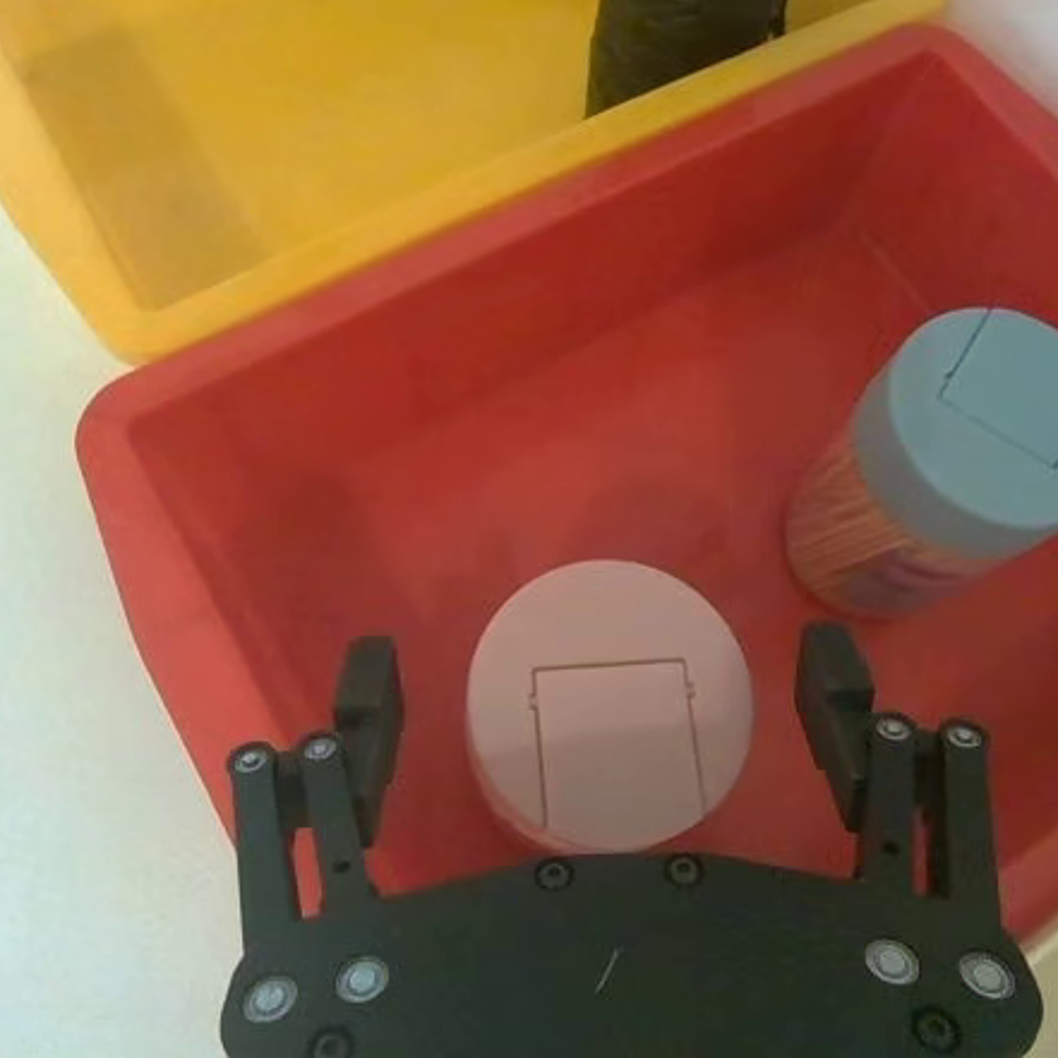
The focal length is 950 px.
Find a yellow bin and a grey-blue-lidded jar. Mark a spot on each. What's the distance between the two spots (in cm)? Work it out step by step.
Yellow bin: at (224, 104), depth: about 30.2 cm
Grey-blue-lidded jar: at (984, 440), depth: about 18.3 cm
Offset across the image: about 22.2 cm
Depth offset = 30.2 - 18.3 = 11.9 cm
Straight-line distance = sqrt(offset across the image^2 + depth offset^2) = sqrt(22.2^2 + 11.9^2) = 25.2 cm
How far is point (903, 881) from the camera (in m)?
0.126
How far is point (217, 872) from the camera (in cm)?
22.2
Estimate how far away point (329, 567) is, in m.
0.245
